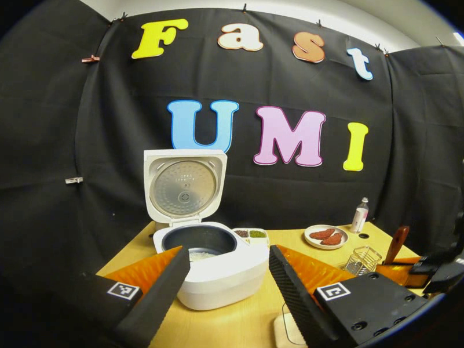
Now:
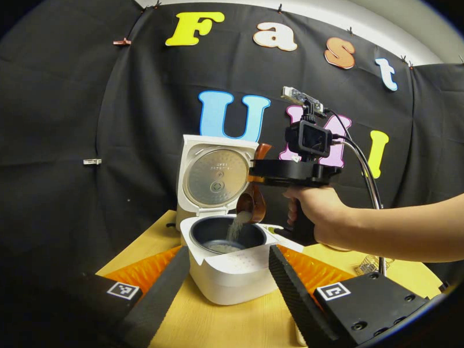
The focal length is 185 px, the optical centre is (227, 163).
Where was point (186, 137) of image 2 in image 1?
[146, 153]
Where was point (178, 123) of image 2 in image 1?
[150, 135]
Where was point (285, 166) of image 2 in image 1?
moved
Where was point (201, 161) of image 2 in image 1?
[165, 174]
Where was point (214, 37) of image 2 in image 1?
[179, 45]
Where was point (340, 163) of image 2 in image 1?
[318, 159]
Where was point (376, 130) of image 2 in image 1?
[354, 122]
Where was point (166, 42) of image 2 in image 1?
[132, 55]
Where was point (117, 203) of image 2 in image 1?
[103, 218]
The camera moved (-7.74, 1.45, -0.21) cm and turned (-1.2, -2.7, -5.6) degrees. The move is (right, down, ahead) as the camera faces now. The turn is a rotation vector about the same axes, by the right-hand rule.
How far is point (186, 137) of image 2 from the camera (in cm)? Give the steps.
In image 1: (146, 153)
Lens distortion: too large to triangulate
Depth by eye ≈ 46.3 cm
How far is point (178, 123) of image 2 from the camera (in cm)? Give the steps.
In image 1: (150, 135)
Lens distortion: too large to triangulate
Depth by eye ≈ 82.4 cm
